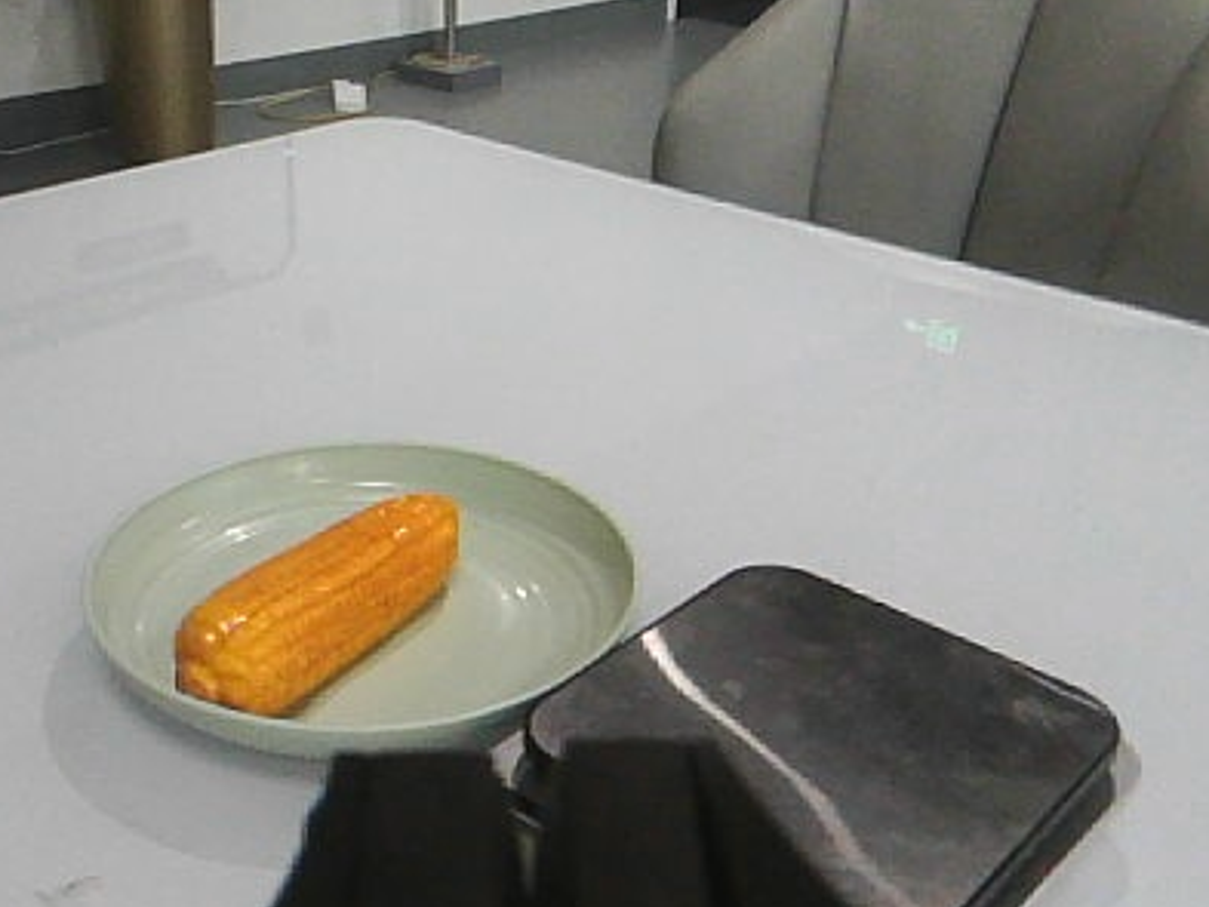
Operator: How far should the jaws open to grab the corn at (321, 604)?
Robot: ~4.4 centimeters
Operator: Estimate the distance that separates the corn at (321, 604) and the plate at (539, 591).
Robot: ~10.1 centimeters
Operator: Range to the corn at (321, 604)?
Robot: ~49.9 centimeters
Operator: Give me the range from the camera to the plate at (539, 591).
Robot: ~56.8 centimeters
